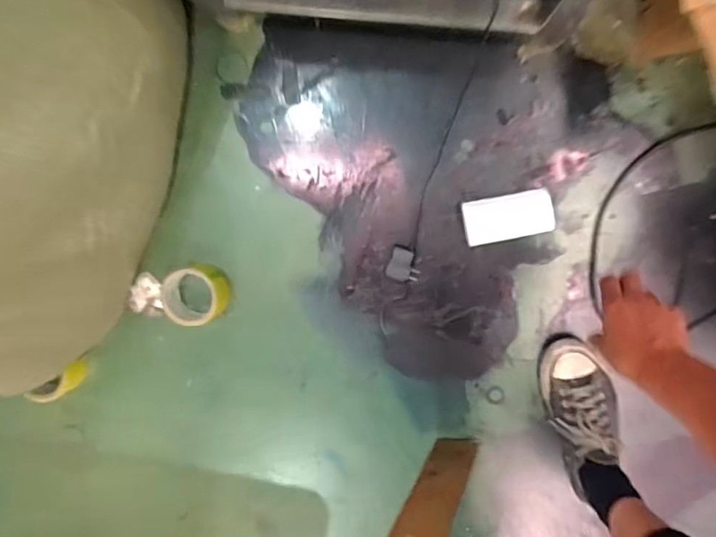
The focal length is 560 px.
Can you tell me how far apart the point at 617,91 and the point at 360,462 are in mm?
736

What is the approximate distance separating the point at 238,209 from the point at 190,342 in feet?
0.824

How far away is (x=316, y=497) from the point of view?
99.8 cm

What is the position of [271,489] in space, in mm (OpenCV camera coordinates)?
(-152, 393, 1018)

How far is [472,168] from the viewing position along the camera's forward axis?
858 mm

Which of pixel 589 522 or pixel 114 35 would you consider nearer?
pixel 114 35

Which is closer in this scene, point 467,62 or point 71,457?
point 467,62

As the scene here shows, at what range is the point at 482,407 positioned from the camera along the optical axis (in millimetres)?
928

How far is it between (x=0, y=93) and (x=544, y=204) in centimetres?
67.3

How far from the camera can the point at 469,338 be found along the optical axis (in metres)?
0.899

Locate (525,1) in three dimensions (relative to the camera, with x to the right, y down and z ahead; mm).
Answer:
(222, -354, 732)

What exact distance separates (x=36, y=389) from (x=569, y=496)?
34.83 inches

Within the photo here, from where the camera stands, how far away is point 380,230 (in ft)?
2.944

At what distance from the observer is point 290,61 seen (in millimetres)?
864

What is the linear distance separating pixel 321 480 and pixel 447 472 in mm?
253

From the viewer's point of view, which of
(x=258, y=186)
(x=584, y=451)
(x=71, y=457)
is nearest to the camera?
(x=584, y=451)

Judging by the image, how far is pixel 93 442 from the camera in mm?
1016

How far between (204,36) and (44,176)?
1.086ft

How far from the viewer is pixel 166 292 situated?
3.017 ft

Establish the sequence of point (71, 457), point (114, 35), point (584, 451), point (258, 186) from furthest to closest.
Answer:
point (71, 457), point (258, 186), point (584, 451), point (114, 35)

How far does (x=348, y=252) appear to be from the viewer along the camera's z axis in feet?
3.005

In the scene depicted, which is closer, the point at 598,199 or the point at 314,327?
the point at 598,199

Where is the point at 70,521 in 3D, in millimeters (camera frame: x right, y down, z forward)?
(-507, 449, 1047)
